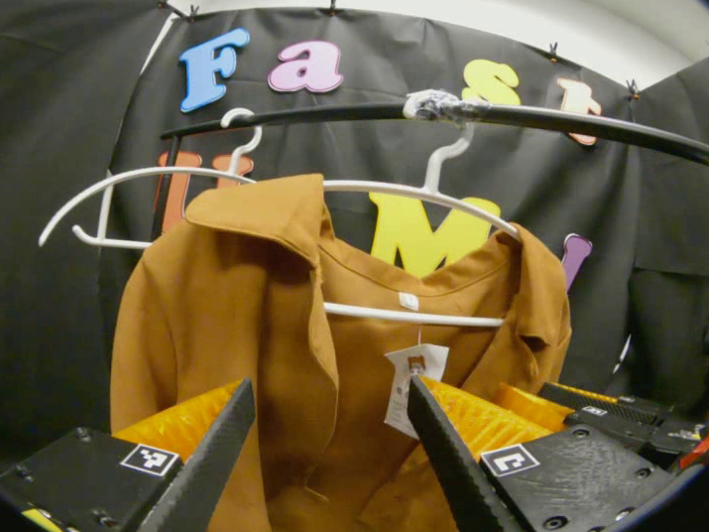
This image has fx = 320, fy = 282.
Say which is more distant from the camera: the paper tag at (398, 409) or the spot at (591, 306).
The spot at (591, 306) is more distant.
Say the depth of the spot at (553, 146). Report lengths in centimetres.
It's about 59.2 centimetres away.
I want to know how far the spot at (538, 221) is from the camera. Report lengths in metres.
Close to 0.628 metres.
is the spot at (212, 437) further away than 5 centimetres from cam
Yes
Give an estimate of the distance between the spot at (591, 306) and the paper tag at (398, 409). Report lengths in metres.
Roughly 0.742 metres in a straight line.
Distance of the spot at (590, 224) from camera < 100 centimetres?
Yes
